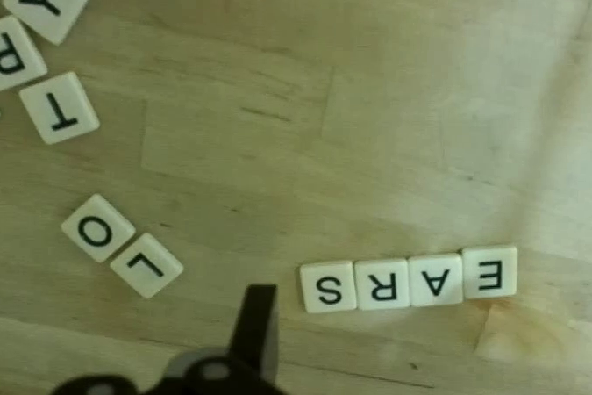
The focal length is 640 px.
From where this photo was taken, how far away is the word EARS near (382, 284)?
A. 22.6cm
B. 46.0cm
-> A. 22.6cm
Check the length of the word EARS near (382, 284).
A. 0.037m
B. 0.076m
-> B. 0.076m
